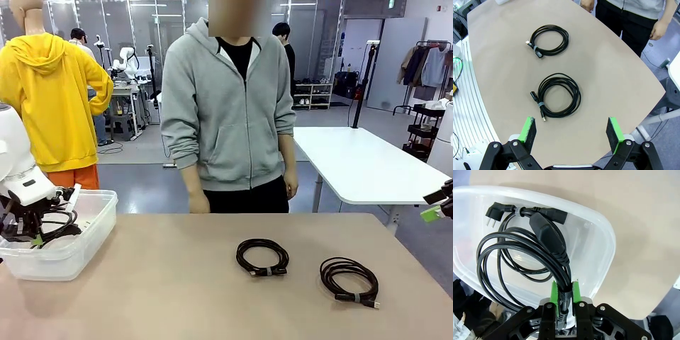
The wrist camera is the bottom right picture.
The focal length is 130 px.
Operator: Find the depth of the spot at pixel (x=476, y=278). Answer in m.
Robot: Approximately 0.245 metres
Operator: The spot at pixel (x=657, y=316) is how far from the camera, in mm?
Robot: Approximately 1295 millimetres
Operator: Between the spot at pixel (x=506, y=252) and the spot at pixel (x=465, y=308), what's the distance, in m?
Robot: Approximately 1.114 metres
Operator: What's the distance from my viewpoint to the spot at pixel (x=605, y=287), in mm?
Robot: Approximately 295 millimetres
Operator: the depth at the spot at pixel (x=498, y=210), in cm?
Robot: Approximately 21.4 centimetres
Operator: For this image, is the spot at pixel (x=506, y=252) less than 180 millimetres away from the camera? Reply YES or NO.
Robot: NO
